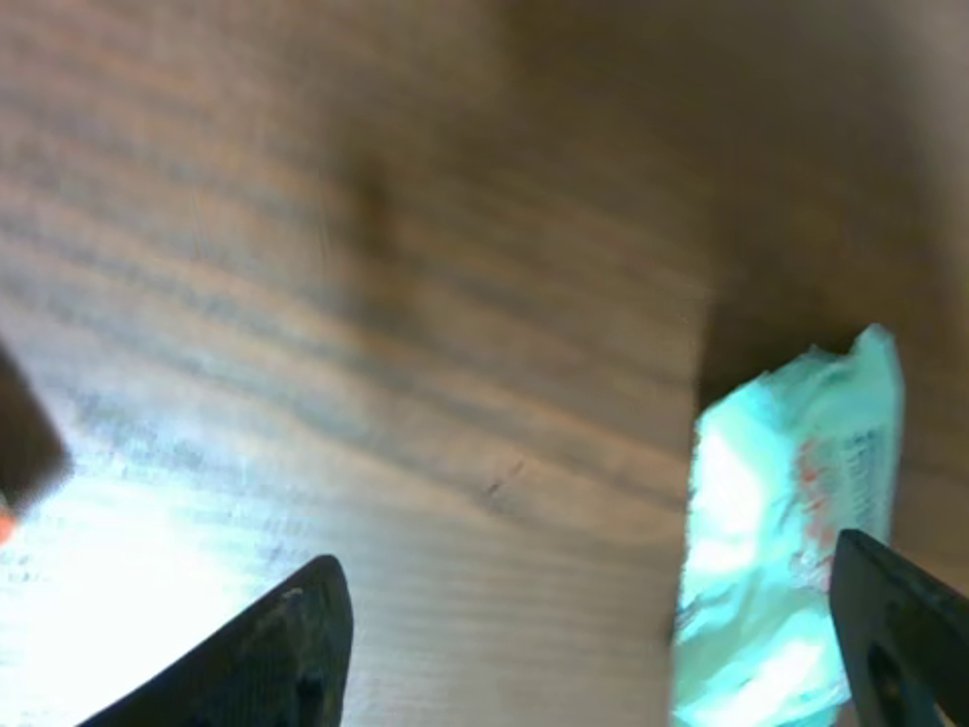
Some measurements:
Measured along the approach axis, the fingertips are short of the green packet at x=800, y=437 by 82 millimeters.
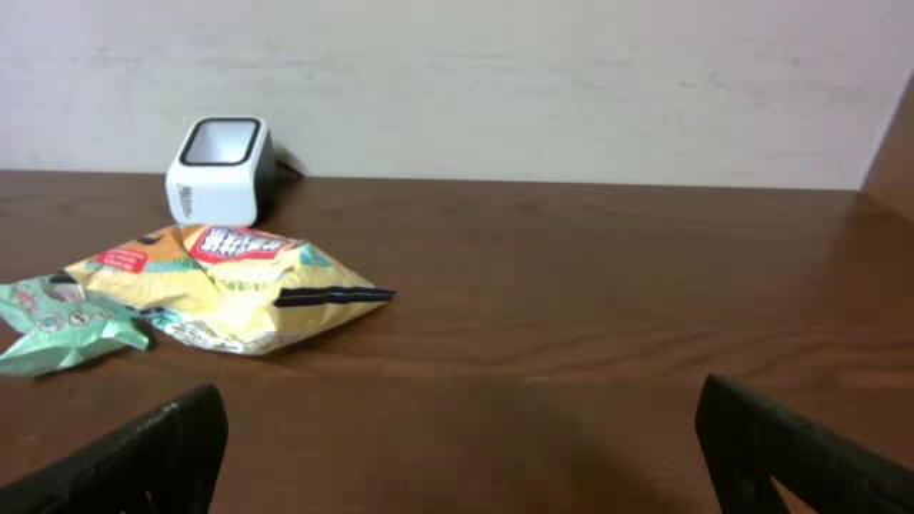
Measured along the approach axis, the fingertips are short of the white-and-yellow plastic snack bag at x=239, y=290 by 214 millimeters.
